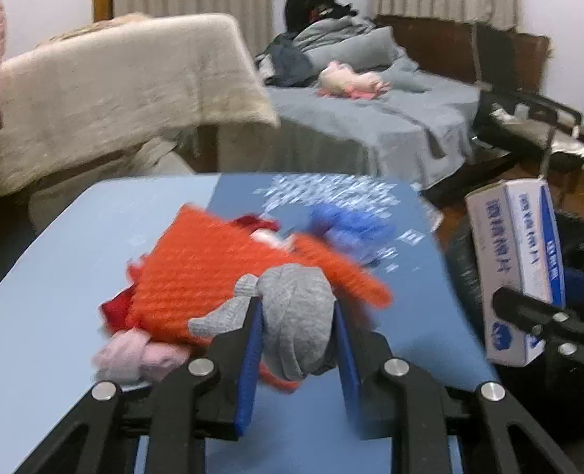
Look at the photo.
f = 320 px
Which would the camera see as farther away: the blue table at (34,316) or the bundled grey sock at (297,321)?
blue table

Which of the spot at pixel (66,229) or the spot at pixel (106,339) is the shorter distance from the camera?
spot at pixel (106,339)

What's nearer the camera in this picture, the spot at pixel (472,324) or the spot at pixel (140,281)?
spot at pixel (140,281)

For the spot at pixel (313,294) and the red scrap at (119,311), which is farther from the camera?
red scrap at (119,311)

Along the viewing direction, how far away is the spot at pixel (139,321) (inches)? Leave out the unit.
9.3

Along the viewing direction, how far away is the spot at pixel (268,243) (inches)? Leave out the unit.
10.1

